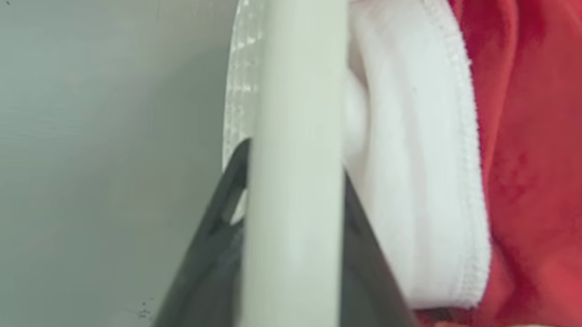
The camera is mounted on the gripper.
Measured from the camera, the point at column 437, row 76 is 4.6 in away.
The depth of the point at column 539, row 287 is 4.9 in.
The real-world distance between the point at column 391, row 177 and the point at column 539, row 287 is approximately 1.7 in.
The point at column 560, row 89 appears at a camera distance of 4.8 in.
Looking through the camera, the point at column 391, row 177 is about 4.6 in away.
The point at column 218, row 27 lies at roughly 15.4 in from the camera.
